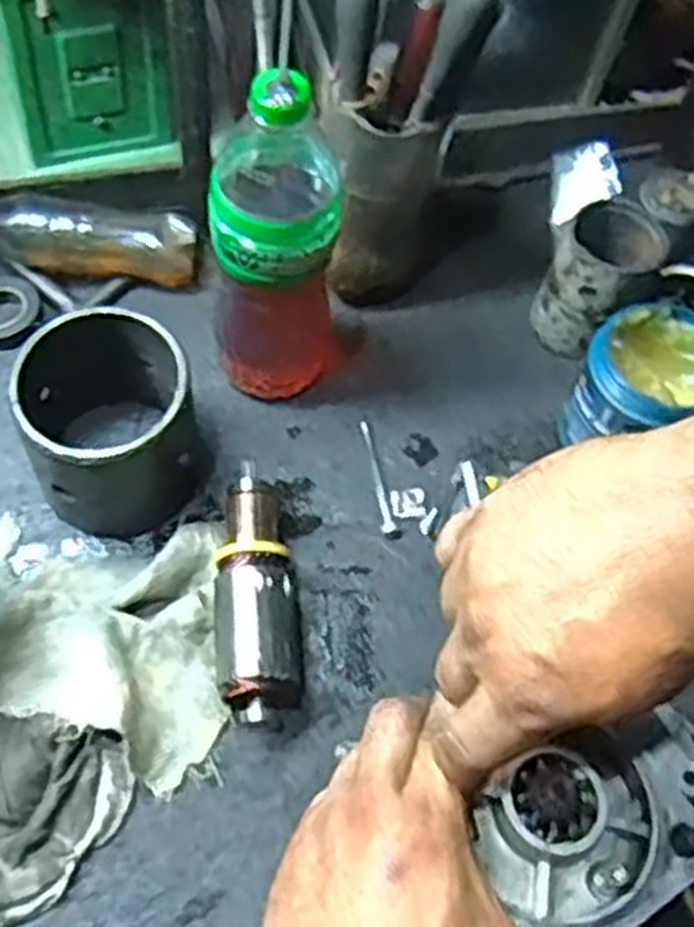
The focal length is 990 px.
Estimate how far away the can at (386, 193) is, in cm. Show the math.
Opposite edges: (385, 129), (355, 307)
Actual size ≈ 13.1 cm
Size in pixels = √((385 - 355)² + (307 - 129)²) = 181 px
Distance = focal length · actual size / size in pixels = 990 · 13.1 / 181 = 71.7 cm
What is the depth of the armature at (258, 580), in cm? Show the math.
Opposite edges: (247, 464), (264, 724)
Actual size ≈ 16.3 cm
Size in pixels = √((264 - 247)² + (724 - 464)²) = 261 px
Distance = focal length · actual size / size in pixels = 990 · 16.3 / 261 = 61.8 cm
